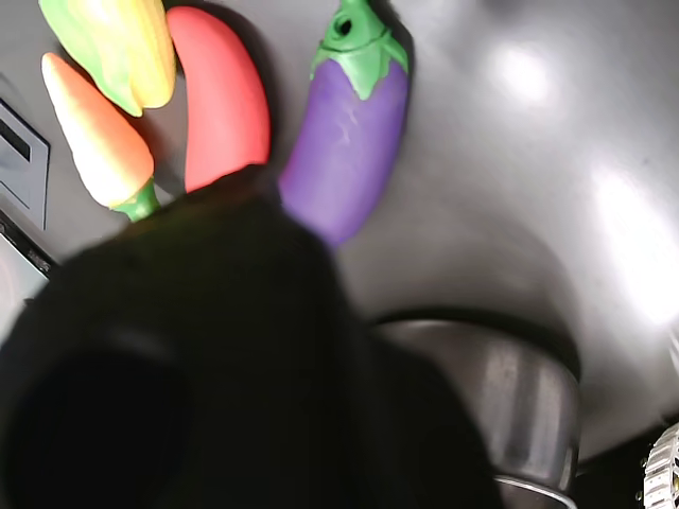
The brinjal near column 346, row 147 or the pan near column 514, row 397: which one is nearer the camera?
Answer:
brinjal
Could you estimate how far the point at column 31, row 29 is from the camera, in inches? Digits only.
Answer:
8.5
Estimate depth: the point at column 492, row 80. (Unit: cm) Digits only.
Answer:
16.2
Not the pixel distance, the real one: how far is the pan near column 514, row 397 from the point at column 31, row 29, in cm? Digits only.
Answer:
38.0
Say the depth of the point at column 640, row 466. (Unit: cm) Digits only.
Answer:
27.1
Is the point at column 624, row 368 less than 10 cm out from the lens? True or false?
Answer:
false
